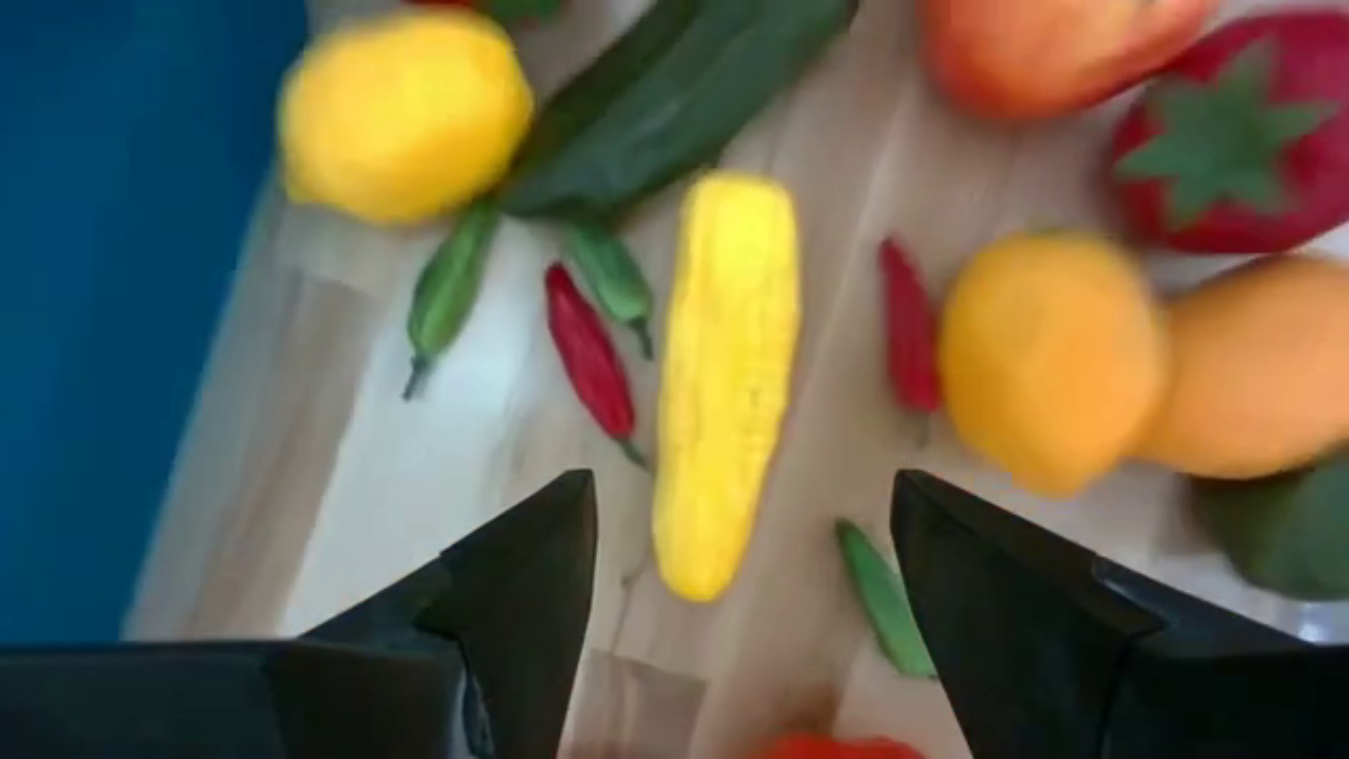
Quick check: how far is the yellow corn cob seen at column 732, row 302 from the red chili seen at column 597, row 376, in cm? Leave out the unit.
4.9

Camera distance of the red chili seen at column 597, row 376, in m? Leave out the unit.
0.204

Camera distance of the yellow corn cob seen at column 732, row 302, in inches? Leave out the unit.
7.1

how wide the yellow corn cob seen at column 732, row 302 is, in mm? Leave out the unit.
34

